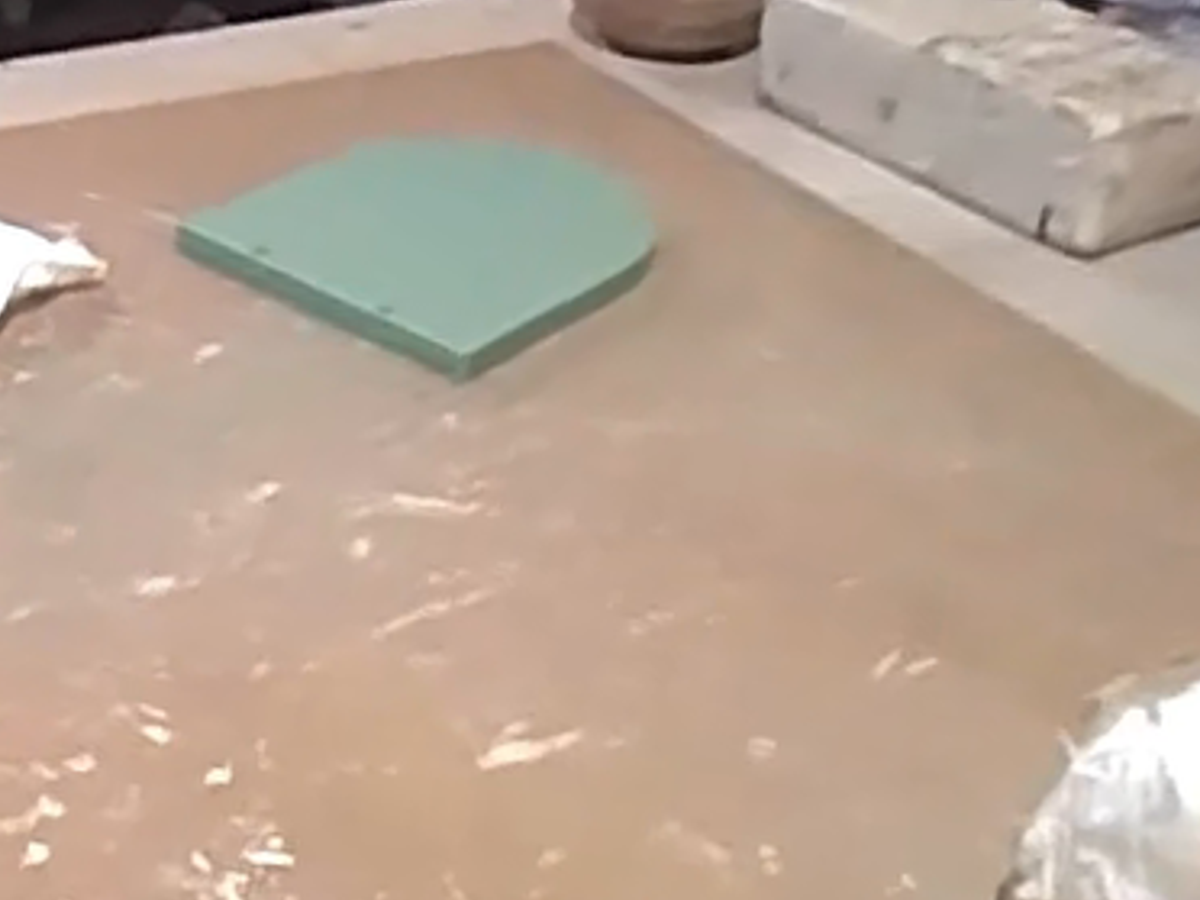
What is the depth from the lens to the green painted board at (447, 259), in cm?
81.5
